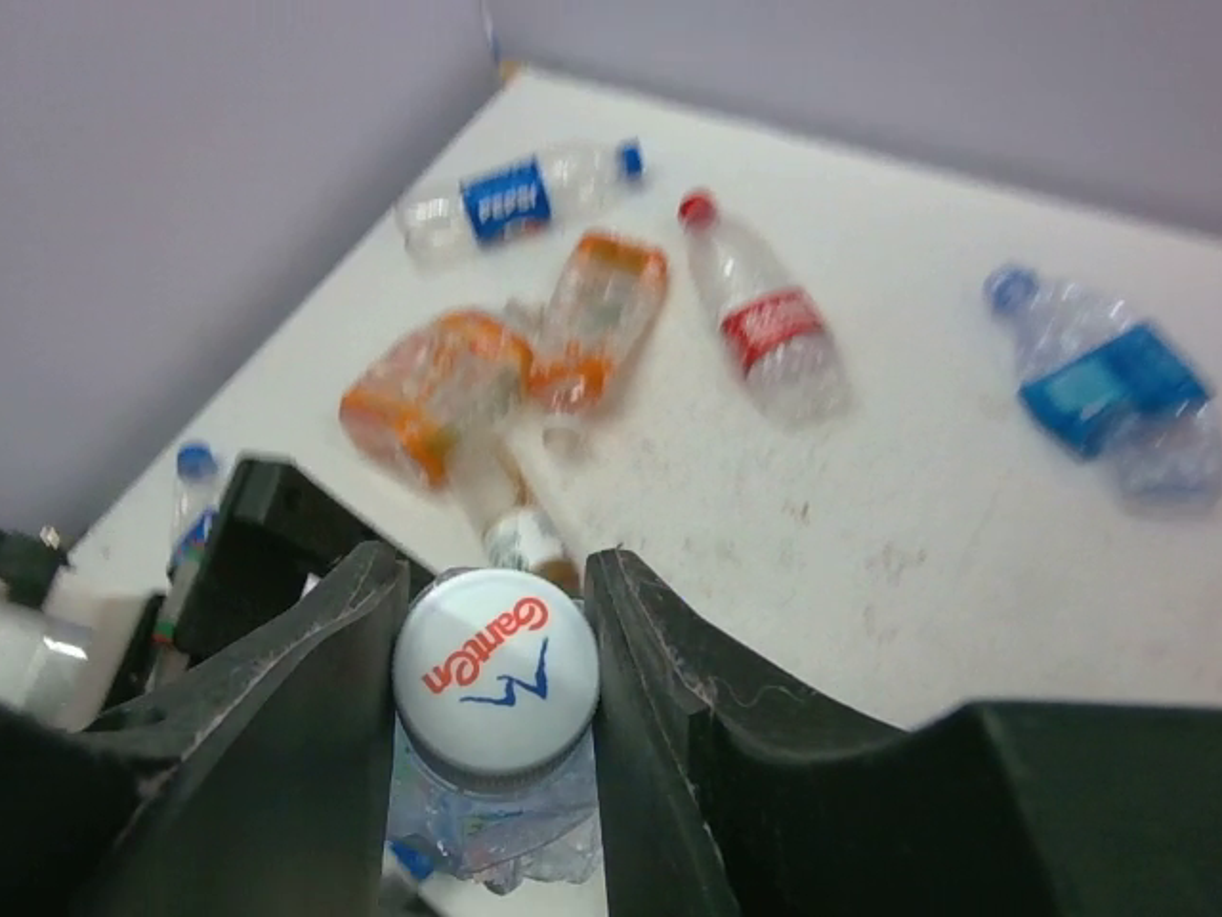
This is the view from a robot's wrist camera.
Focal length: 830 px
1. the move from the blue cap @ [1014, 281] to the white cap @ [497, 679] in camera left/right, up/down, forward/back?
left: 36.8 centimetres, then down: 16.0 centimetres, then back: 47.8 centimetres
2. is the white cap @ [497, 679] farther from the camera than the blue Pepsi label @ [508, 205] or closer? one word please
closer
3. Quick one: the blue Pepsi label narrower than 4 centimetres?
no
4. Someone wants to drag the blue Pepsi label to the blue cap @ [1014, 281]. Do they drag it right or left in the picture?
right
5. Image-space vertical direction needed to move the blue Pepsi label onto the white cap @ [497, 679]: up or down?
down
